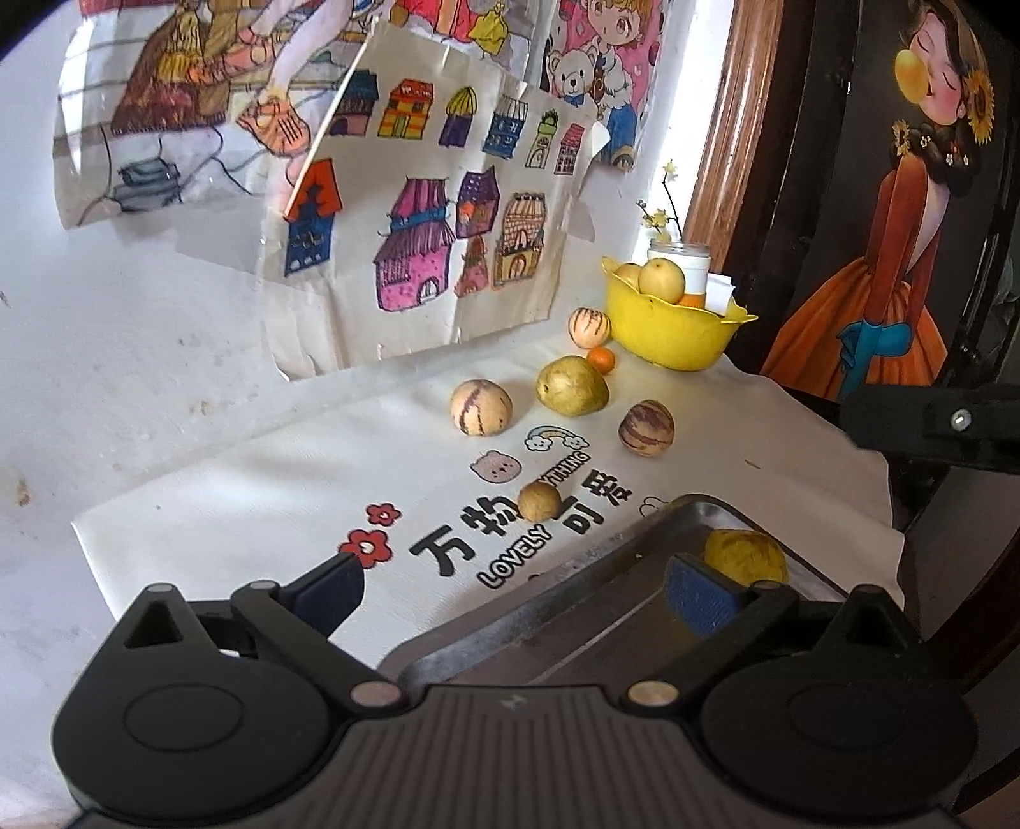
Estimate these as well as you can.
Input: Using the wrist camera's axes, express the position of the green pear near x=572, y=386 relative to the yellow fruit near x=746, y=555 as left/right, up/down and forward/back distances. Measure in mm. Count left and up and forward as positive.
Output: 86, 116, 159
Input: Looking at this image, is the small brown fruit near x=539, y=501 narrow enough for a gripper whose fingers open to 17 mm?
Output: No.
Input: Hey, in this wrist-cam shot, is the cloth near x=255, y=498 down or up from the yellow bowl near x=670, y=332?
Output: down
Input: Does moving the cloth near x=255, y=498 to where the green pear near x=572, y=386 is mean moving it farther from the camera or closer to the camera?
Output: farther
